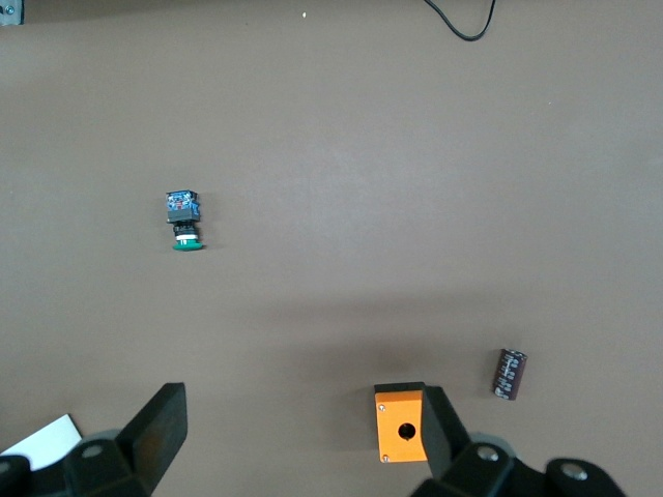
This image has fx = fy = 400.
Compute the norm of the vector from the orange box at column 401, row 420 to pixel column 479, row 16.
54.6 cm
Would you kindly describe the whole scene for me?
A plain greyish-beige surface is seen from above, with a few small parts spread across it, including a blue component with a green end and a dark cylinder with pale printing. An orange block with a dark round hole sits near the bottom, beside one of the black gripper fingers. A dark cable shows at the top edge, and a white piece is partly visible at the lower left.
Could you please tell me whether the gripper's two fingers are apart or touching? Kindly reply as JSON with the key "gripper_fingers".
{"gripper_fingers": "apart"}
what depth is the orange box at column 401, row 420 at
50.8 cm
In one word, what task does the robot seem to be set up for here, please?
Picking
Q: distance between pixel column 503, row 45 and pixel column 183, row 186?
48.0 cm
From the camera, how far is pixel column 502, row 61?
53.7 cm
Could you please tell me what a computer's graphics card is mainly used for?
Rendering images and video
